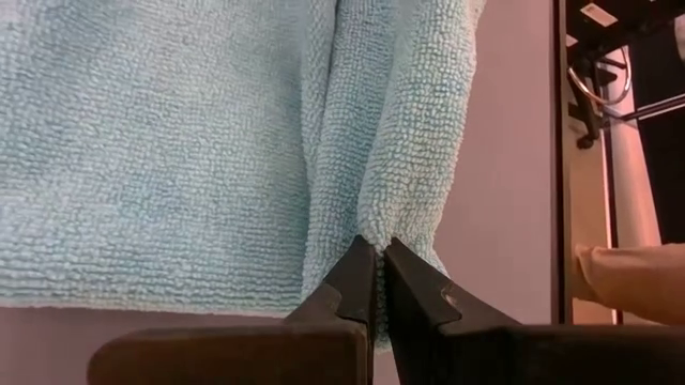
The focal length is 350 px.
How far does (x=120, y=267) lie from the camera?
0.102 metres

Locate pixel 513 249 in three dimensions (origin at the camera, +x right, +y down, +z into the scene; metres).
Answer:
(0.084, 0.027, 0.172)

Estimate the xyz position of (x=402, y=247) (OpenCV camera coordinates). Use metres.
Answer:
(0.016, 0.014, 0.097)

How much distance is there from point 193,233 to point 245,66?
2.60 inches

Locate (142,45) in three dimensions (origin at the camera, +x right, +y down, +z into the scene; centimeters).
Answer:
(-6.8, -5.1, 11.6)

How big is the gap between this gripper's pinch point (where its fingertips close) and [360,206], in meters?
0.017

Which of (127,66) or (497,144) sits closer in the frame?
(127,66)

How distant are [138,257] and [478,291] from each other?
13.8cm

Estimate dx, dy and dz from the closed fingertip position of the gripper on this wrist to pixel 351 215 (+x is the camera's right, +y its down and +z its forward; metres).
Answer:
(-0.008, -0.013, 0.005)

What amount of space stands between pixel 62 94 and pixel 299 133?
0.245 ft

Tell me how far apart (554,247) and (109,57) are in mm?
219

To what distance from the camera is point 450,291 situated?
2.77 inches

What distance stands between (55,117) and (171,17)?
51mm

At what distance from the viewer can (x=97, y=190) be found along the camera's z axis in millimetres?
105

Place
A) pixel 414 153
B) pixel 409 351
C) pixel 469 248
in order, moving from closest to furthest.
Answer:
pixel 409 351 < pixel 414 153 < pixel 469 248

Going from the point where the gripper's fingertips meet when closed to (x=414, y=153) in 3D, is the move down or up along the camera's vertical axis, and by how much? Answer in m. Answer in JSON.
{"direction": "up", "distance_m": 0.032}

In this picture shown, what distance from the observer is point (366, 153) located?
117 mm

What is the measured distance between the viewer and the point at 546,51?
0.214m

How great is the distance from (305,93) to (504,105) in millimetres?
115

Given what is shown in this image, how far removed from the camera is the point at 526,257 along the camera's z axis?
17.6 centimetres

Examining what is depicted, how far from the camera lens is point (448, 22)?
112 mm

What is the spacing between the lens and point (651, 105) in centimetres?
142.8

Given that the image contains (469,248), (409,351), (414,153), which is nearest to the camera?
(409,351)

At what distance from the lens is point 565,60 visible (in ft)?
0.732

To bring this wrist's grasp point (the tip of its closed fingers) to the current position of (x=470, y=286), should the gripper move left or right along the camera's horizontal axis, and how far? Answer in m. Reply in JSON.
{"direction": "right", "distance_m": 0.047}

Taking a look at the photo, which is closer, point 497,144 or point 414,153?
point 414,153

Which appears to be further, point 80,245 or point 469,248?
point 469,248
